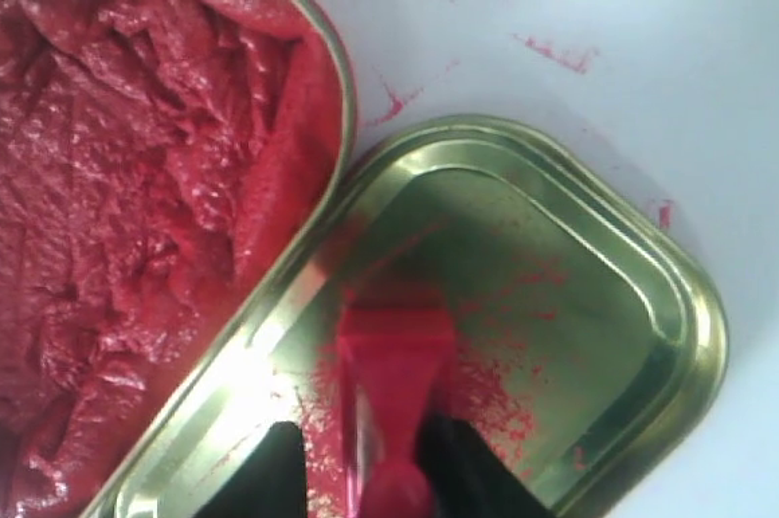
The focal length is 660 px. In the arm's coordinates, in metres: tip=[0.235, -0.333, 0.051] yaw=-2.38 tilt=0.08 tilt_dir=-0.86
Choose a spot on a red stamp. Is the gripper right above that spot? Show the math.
Red stamp: at (391, 389)
Going straight down, the gripper lands at: (368, 468)
Error right in the image ~ 0.004 m
Error up in the image ~ 0.018 m
Image right, in the arm's axes = (cos(yaw), sin(yaw)) = (cos(-2.38), sin(-2.38)) = (-0.724, -0.690)
Image up, in the arm's axes = (-sin(yaw), cos(yaw)) = (0.690, -0.724)
Move = error right * image right + error up * image up = 0.004 * (-0.724, -0.690) + 0.018 * (0.690, -0.724) = (0.010, -0.016) m
Target = tip + move = (0.235, -0.333) + (0.010, -0.016) = (0.245, -0.349) m
Length of the move = sqrt(0.010**2 + (-0.016)**2) = 0.019 m
Lined up (within 0.02 m)? 0.019 < 0.02, so yes
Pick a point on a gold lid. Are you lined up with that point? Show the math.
Gold lid: at (603, 309)
Going straight down, the gripper lands at: (368, 468)
Error right in the image ~ 0.048 m
Error up in the image ~ 0.023 m
Image right, in the arm's axes = (cos(yaw), sin(yaw)) = (cos(-2.38), sin(-2.38)) = (-0.724, -0.690)
Image up, in the arm's axes = (-sin(yaw), cos(yaw)) = (0.690, -0.724)
Move = error right * image right + error up * image up = 0.048 * (-0.724, -0.690) + 0.023 * (0.690, -0.724) = (-0.019, -0.050) m
Target = tip + move = (0.235, -0.333) + (-0.019, -0.050) = (0.216, -0.383) m
Length of the move = sqrt((-0.019)**2 + (-0.050)**2) = 0.053 m
Lined up (within 0.02 m)? 0.053 >= 0.02, so no
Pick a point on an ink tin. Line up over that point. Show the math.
Ink tin: at (341, 109)
Going straight down, the gripper lands at: (368, 468)
Error right in the image ~ -0.005 m
Error up in the image ~ 0.063 m
Image right, in the arm's axes = (cos(yaw), sin(yaw)) = (cos(-2.38), sin(-2.38)) = (-0.724, -0.690)
Image up, in the arm's axes = (-sin(yaw), cos(yaw)) = (0.690, -0.724)
Move = error right * image right + error up * image up = -0.005 * (-0.724, -0.690) + 0.063 * (0.690, -0.724) = (0.047, -0.042) m
Target = tip + move = (0.235, -0.333) + (0.047, -0.042) = (0.282, -0.375) m
Length of the move = sqrt(0.047**2 + (-0.042)**2) = 0.063 m
Already lined up (within 0.02 m)? 0.063 >= 0.02, so no
